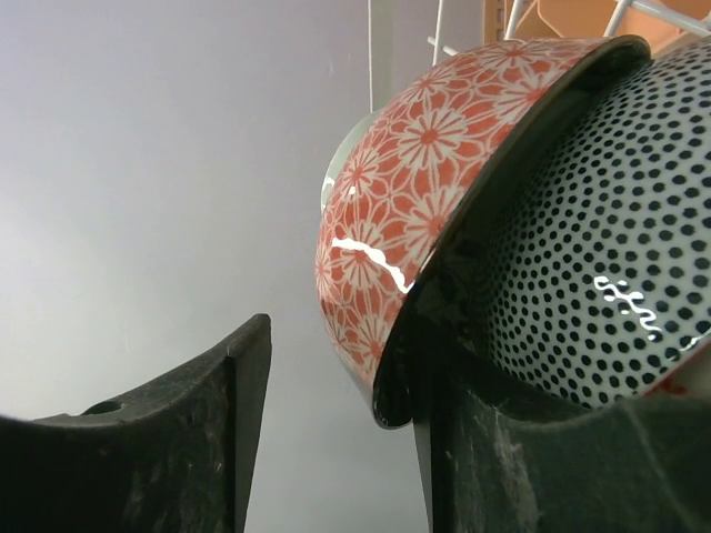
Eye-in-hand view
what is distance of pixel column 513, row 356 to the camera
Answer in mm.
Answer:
91
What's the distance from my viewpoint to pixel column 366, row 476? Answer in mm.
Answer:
527
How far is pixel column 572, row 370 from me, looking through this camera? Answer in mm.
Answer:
79
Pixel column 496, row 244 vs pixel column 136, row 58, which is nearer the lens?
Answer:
pixel column 496, row 244
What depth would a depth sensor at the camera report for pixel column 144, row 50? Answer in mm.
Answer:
482
